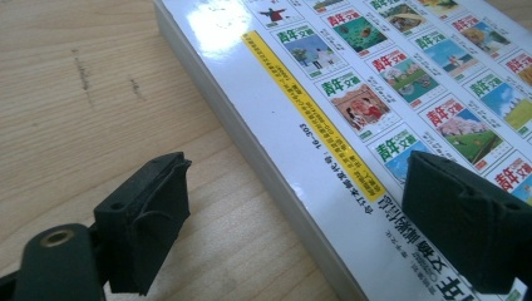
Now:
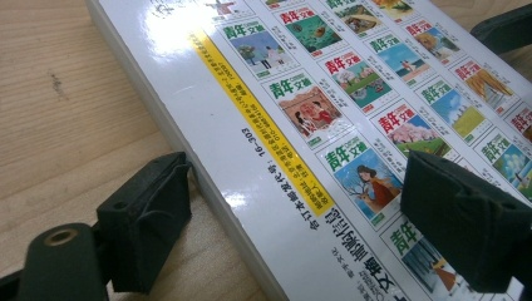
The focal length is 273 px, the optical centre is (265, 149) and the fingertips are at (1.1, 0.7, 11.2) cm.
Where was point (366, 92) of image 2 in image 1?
[413, 88]
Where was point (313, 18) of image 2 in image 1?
[358, 19]
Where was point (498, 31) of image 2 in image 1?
out of view
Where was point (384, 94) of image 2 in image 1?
[432, 89]
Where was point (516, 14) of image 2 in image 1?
out of view
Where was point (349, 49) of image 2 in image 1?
[395, 48]
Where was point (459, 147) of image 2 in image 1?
[512, 139]
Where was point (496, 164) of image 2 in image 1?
out of view
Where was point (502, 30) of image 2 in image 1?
out of view
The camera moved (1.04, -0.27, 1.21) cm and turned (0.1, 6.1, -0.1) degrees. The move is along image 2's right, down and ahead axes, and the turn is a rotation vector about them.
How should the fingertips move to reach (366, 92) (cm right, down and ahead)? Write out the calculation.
In image 1: (413, 88)
Lens distortion: small, but the shift is too small to rely on once the turn is undone
Estimated depth ≈ 12.2 cm
Right of the camera = (x − centre x) × depth / focal length = (366 − 265) × 12.2 / 273 = 4.5 cm
Down from the camera = (y − centre y) × depth / focal length = (92 − 149) × 12.2 / 273 = -2.5 cm
Offset = (right, down, depth) − fingertips = (4.5, -2.5, 12.2) − (1.1, 0.7, 11.2) = (3.4, -3.2, 1.0) cm
Between the fingers? no
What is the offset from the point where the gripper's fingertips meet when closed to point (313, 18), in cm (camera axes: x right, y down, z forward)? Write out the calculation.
In image 1: (358, 19)
Lens distortion: small
Corrected for the turn = (358, 19) rotated by (-0.1, -6.1, 0.1) degrees = (327, 24)
Disparity in x = 327 − 313 = 14 px
Pixels from centre = 327 − 265 = 62 px
Depth = (focal length × move right − pixels from centre × move ahead) / disparity = (273 × 1.04 − 62 × 1.21) / 14 = (283.92 − 75.02) / 14 = 208.9 / 14 = 14.9 cm
Right of the camera ≈ 2.6 cm
Down from the camera ≈ -7.3 cm
Offset = (right, down, depth) − fingertips = (2.6, -7.3, 14.9) − (1.1, 0.7, 11.2) = (1.5, -8.0, 3.7) cm
Between the fingers? no
